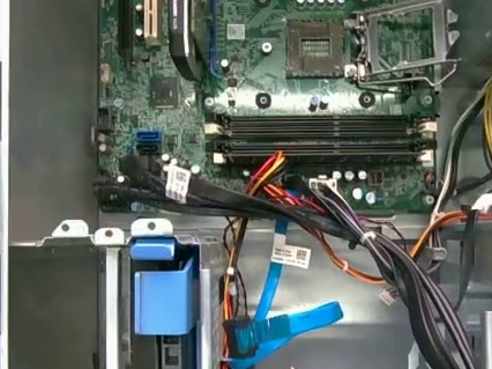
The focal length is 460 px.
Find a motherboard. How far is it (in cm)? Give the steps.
Pixel: (308, 61)
Endpoints: (101, 66), (434, 77)
Size in the image = sqrt((434 - 101)^2 + (77 - 66)^2) = 333 px
Actual size ≈ 23.7 cm
Distance from the camera = focal length * actual size / size in the image = 460 * 23.7 / 333 = 32.7 cm
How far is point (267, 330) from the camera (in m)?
0.241
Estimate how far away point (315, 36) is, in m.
0.331
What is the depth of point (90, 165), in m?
0.317
